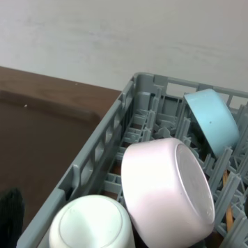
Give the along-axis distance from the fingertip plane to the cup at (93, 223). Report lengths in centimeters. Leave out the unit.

4.6

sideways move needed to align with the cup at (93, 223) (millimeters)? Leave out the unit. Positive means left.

28

